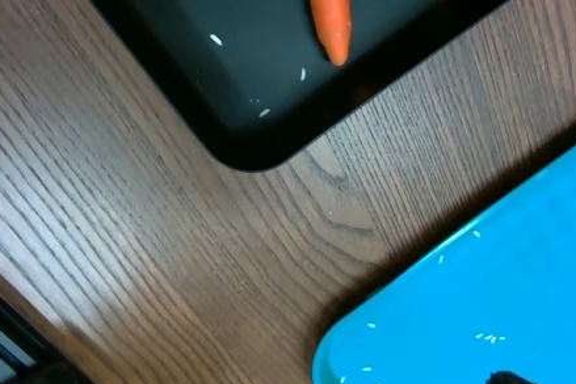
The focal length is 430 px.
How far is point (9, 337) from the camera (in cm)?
23.4
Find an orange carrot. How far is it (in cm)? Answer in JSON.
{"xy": [329, 24], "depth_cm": 19.3}
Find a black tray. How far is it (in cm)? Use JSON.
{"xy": [253, 91], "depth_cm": 21.4}
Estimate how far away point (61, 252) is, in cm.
23.7
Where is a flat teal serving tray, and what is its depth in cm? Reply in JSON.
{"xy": [543, 288], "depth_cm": 29.3}
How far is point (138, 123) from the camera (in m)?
0.216
